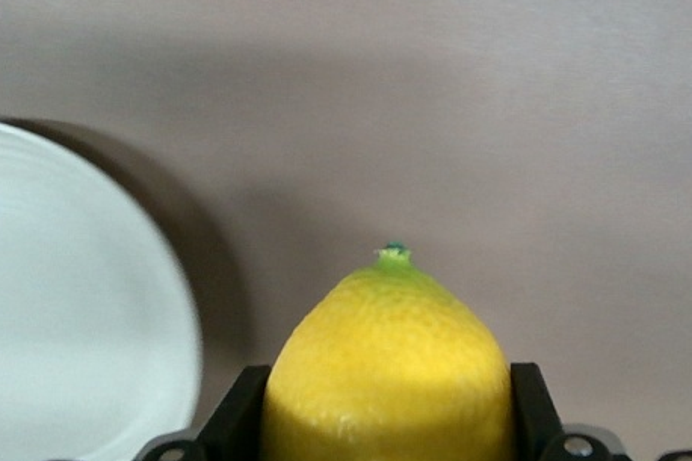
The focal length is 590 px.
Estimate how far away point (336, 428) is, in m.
0.113
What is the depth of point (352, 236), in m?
0.268
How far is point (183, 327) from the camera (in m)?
0.259
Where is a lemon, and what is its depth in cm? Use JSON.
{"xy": [387, 414], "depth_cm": 11.3}
